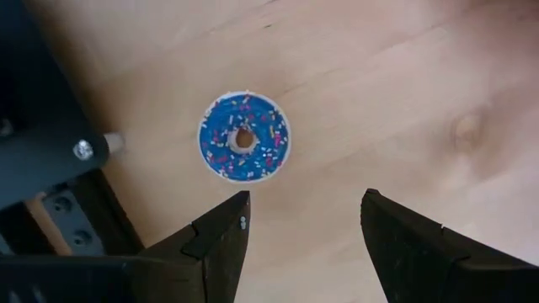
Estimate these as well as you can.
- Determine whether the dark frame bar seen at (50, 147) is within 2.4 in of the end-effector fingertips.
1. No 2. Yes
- 1
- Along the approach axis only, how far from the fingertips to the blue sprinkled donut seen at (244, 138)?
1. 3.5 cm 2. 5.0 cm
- 1
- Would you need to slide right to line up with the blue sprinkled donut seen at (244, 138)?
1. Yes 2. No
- 2
